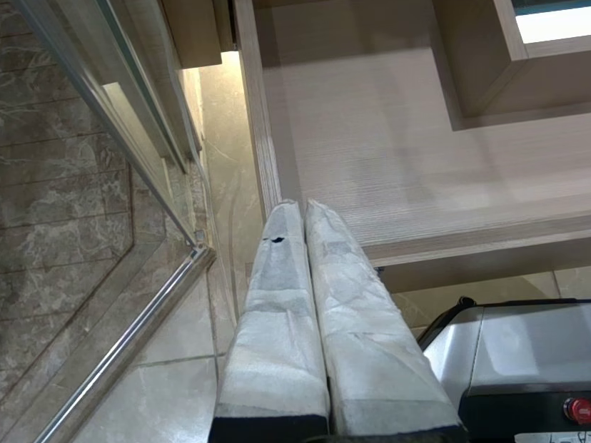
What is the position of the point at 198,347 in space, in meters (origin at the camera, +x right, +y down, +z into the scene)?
(-0.141, 0.181, 0.651)

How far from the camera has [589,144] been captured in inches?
21.78

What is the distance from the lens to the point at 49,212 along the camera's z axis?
0.67 m

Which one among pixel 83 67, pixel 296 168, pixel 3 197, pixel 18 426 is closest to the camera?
pixel 83 67

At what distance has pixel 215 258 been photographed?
0.69 m

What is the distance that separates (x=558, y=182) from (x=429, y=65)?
194 mm

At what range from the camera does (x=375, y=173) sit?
514 millimetres

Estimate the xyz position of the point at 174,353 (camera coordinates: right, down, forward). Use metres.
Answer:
(-0.175, 0.189, 0.645)

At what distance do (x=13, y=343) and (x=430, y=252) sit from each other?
57.4 cm

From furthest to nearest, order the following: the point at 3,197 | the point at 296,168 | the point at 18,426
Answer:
1. the point at 3,197
2. the point at 18,426
3. the point at 296,168

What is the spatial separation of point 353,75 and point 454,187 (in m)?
0.17

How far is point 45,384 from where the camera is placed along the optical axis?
60.3cm

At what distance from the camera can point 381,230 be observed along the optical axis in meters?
0.50

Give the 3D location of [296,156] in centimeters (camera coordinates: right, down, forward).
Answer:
(-0.1, -7.0, 50.7)

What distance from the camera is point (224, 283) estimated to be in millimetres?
683

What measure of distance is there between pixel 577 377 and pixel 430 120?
11.94 inches

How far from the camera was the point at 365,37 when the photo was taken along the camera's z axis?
0.55m

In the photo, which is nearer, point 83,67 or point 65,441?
point 83,67

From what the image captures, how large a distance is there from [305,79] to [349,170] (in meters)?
0.12

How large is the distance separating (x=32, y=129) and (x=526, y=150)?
703 millimetres

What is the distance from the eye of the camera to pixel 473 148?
1.750 ft

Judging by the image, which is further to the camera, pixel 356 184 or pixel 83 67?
pixel 356 184
